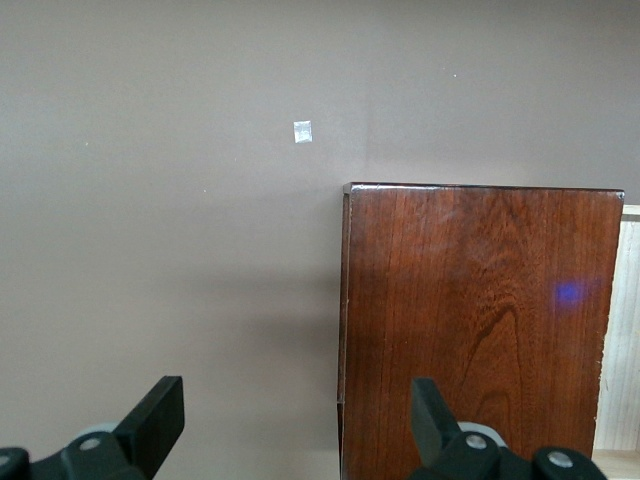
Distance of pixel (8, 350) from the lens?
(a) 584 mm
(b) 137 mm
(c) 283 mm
a
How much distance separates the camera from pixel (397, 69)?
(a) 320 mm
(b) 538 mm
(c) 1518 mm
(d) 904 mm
b
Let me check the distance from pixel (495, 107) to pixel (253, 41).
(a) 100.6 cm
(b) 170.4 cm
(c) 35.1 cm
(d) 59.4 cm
c
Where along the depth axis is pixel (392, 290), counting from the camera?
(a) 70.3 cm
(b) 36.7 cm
b
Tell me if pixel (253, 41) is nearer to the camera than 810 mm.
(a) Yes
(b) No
a
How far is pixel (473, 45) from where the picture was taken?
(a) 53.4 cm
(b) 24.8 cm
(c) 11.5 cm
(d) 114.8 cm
a
